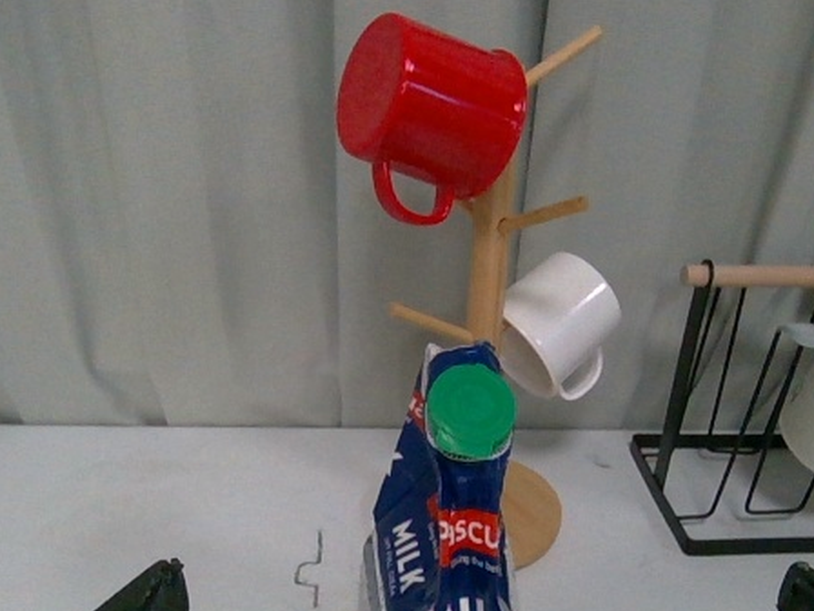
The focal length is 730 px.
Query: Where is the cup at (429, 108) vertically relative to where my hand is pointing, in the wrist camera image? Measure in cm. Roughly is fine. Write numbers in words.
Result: Three centimetres up
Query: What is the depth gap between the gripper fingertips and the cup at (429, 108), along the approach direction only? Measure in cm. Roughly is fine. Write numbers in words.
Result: Twenty-seven centimetres
